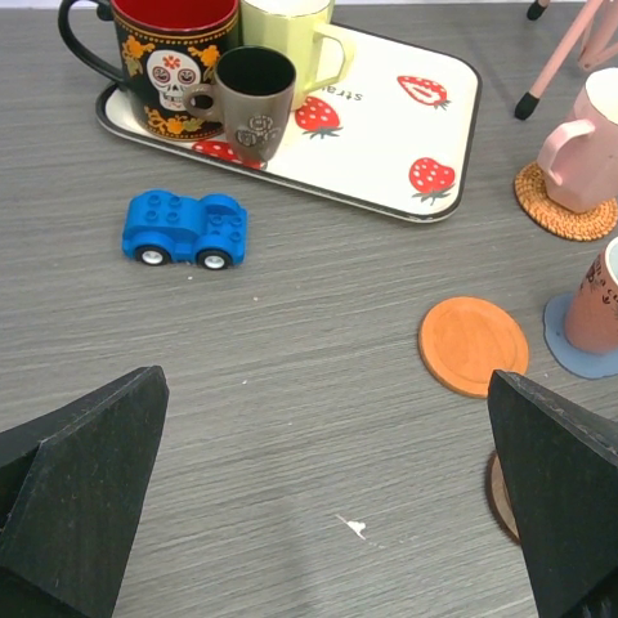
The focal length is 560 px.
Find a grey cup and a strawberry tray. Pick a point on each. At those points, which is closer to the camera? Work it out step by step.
Grey cup: pixel (258, 67), depth ≈ 48.0 cm
Strawberry tray: pixel (375, 144), depth ≈ 55.8 cm
Compare the depths: 48.0 < 55.8
Answer: grey cup
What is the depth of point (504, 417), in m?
0.14
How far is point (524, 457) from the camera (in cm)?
12.0
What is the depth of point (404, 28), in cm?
68.4
